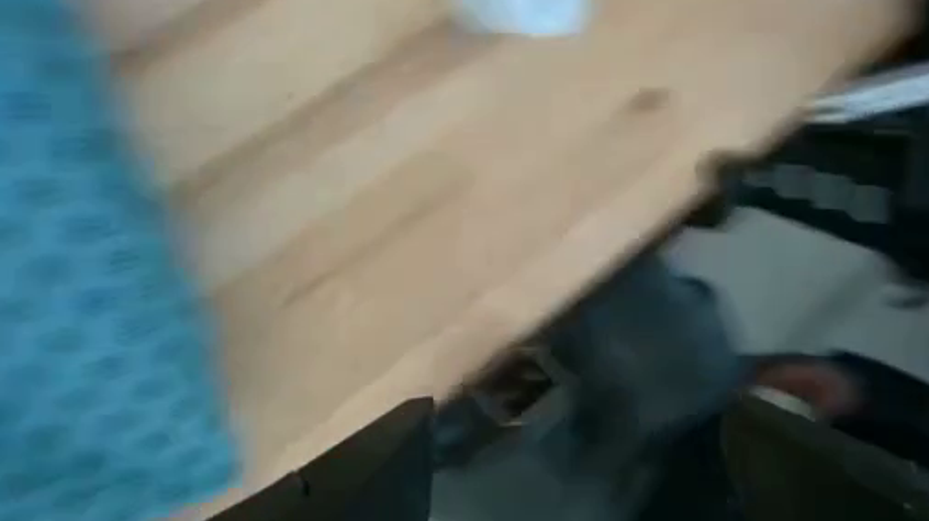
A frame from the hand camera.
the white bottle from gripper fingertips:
18.1 cm
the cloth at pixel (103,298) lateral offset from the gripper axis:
left 14.9 cm
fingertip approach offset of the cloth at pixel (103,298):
8.7 cm
